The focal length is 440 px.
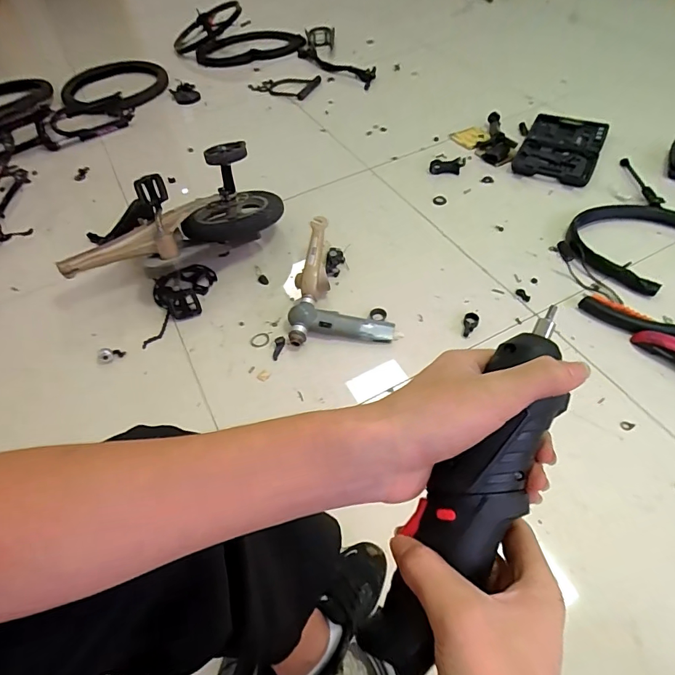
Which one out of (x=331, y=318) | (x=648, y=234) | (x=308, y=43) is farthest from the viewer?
(x=308, y=43)

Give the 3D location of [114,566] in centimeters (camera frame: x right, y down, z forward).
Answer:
(-11.0, 11.3, 22.0)

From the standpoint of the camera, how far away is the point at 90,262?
1.15 metres

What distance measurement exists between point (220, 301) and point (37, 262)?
0.61 m

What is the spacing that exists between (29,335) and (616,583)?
140.4 centimetres

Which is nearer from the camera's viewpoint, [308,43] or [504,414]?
[504,414]

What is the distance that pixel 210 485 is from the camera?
0.718 ft

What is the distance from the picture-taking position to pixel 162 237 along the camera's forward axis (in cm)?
112.6

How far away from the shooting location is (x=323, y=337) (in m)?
1.10

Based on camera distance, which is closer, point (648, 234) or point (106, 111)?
point (648, 234)

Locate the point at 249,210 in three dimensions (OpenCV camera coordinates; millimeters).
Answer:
(-262, -380, 1327)

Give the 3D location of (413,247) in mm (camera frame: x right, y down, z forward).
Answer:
(221, -260, 1290)

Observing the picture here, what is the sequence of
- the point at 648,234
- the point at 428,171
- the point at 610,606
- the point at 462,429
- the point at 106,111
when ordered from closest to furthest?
the point at 462,429 → the point at 610,606 → the point at 648,234 → the point at 428,171 → the point at 106,111

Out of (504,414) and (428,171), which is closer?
(504,414)

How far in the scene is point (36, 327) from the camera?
1176 millimetres

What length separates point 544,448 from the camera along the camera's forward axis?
25.2 centimetres

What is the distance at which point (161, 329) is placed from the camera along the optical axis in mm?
1159

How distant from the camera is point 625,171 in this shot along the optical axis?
1.41 metres

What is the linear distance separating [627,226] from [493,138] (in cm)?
59.5

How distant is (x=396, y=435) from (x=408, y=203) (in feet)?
4.31

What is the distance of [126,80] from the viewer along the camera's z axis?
7.387ft

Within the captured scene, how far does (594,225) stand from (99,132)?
184.2 centimetres

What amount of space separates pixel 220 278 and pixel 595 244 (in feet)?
3.40
